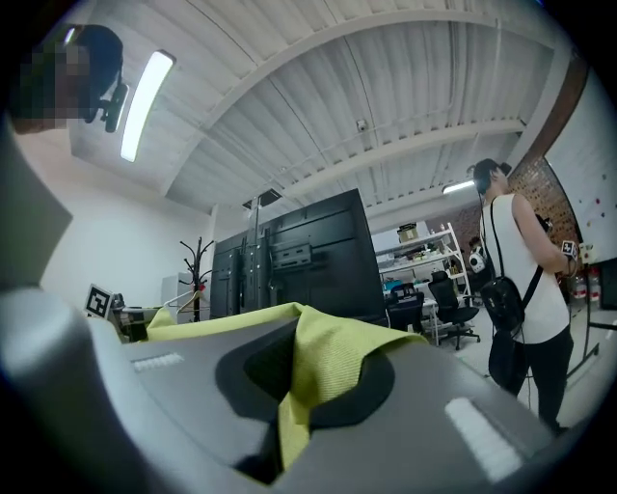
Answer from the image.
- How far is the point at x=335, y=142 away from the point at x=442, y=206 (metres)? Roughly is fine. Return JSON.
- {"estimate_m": 2.8}
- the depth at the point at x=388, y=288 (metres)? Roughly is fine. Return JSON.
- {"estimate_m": 2.4}
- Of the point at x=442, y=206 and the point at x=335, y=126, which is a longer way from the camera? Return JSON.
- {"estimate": "point at x=442, y=206"}
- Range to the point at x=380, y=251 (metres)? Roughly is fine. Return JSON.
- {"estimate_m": 2.8}
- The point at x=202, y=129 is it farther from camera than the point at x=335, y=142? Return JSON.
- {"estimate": false}
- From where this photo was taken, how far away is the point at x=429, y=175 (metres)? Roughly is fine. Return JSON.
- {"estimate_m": 2.1}
